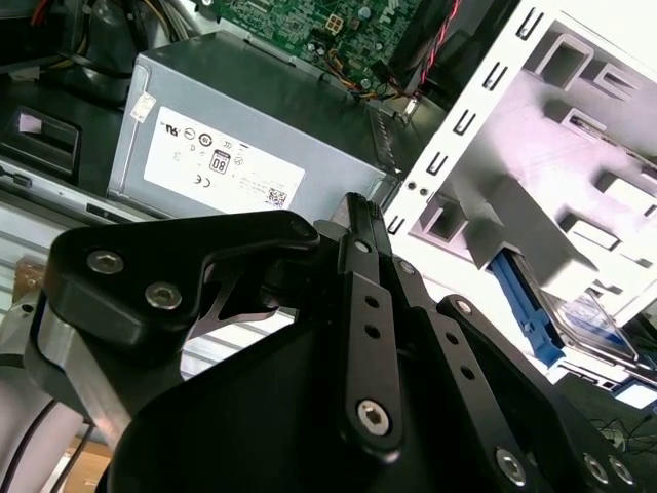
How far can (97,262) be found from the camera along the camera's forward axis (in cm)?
7.4

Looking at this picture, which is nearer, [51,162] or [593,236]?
[51,162]

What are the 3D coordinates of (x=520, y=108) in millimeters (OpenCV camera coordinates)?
(161, -113, 336)

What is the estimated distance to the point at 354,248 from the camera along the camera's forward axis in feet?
0.40

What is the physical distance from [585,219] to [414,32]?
0.27 m

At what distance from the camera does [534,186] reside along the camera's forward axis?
1.222ft

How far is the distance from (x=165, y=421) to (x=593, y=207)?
1.405ft

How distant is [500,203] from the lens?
1.188 ft

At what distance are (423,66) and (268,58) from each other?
16.8 centimetres

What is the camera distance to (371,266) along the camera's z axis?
0.12m

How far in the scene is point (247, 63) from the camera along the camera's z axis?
0.872ft

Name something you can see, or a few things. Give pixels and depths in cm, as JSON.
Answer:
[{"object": "disk", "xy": [590, 321], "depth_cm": 31.9}]

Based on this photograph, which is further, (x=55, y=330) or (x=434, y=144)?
(x=434, y=144)

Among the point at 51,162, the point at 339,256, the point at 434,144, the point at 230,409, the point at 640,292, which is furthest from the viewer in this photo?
the point at 640,292

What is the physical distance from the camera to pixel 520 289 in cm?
32.9

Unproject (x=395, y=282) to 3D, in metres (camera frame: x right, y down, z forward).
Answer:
(0.020, 0.011, 0.119)

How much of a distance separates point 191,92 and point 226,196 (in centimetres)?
5.5

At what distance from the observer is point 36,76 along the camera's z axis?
1.026 feet
